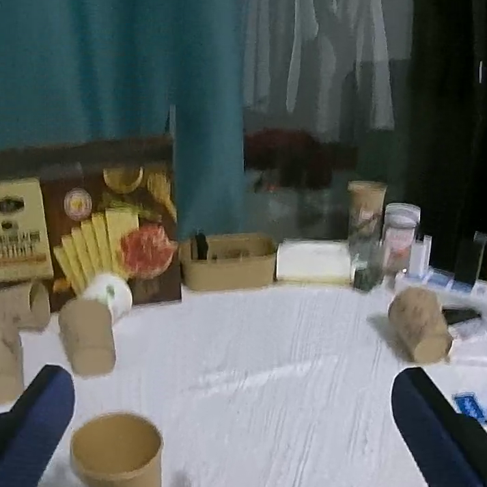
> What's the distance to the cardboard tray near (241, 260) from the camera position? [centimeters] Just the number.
68.1
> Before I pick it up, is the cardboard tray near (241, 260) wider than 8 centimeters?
yes
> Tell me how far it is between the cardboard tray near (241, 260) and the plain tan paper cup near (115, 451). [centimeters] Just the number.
41.2
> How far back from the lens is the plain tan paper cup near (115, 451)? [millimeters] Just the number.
317
